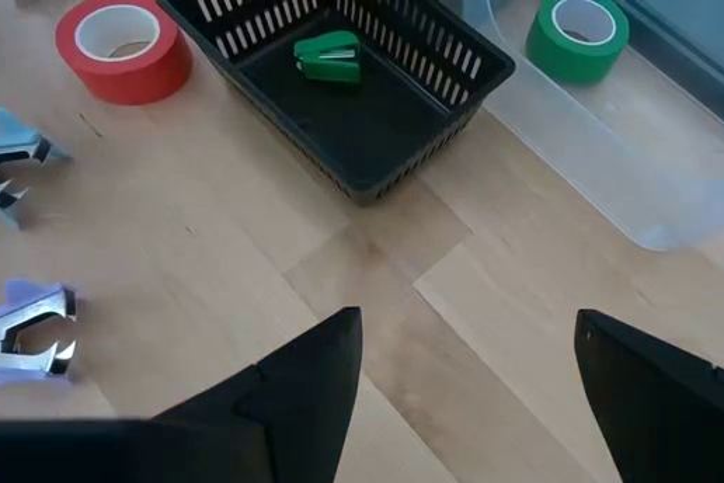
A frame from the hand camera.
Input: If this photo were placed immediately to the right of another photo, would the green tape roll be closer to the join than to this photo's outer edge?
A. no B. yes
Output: A. no
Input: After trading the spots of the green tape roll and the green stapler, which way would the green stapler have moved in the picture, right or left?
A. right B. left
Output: A. right
